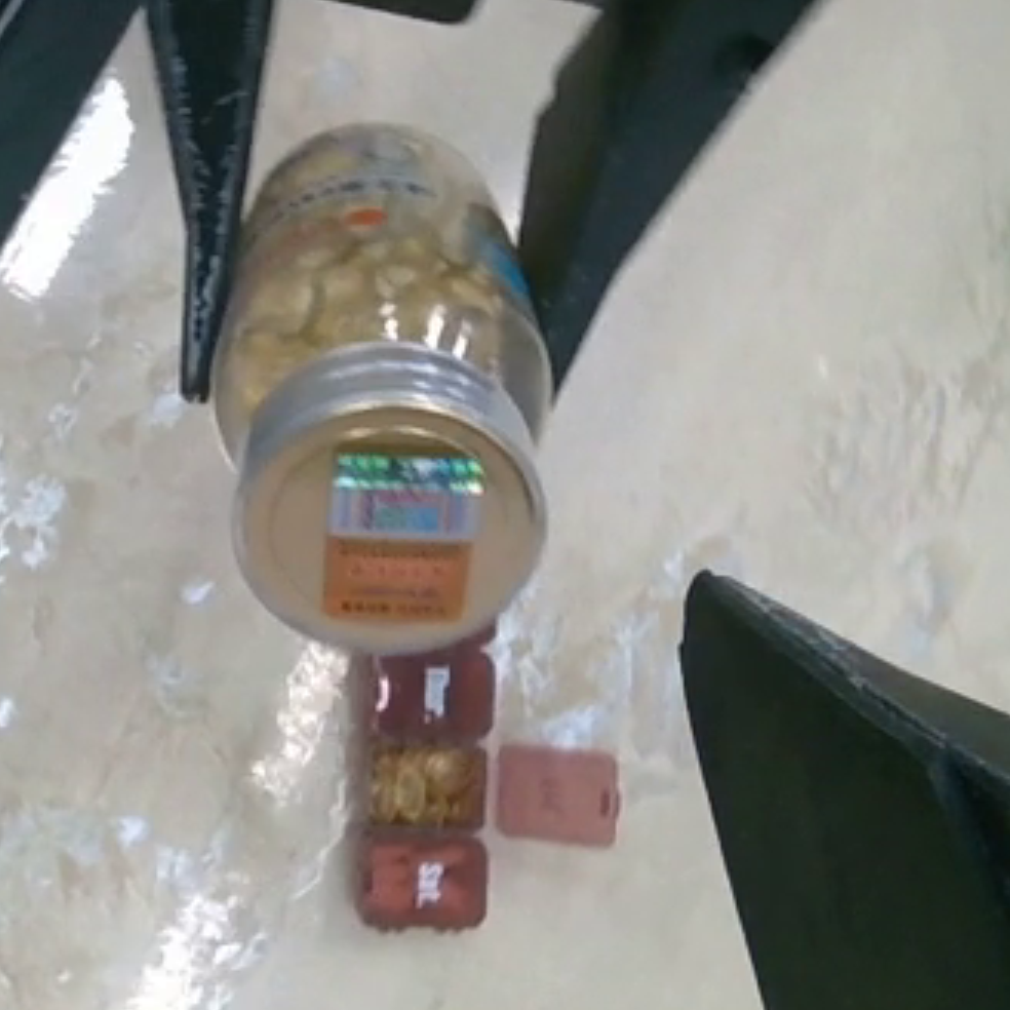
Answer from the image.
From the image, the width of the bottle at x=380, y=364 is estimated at 4.8 centimetres.
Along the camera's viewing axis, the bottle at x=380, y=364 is 15.1 centimetres out.
